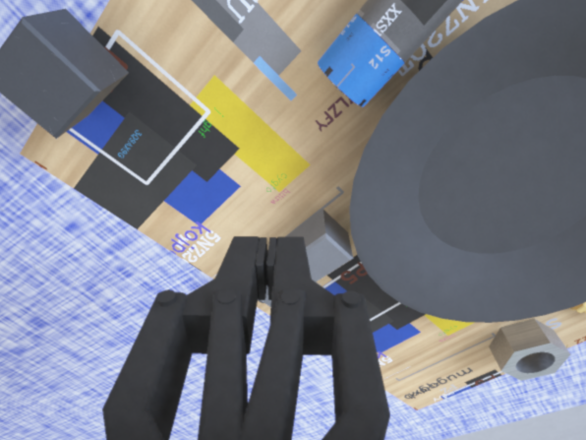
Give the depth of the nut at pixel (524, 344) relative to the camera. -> The nut at pixel (524, 344) sits about 24.1 cm away.
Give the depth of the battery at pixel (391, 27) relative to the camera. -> The battery at pixel (391, 27) sits about 12.6 cm away.
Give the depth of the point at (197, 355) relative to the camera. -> The point at (197, 355) sits about 27.9 cm away.
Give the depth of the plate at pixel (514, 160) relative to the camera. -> The plate at pixel (514, 160) sits about 17.8 cm away.
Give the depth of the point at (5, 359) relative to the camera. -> The point at (5, 359) sits about 28.4 cm away.
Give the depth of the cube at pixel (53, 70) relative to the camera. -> The cube at pixel (53, 70) sits about 12.9 cm away.
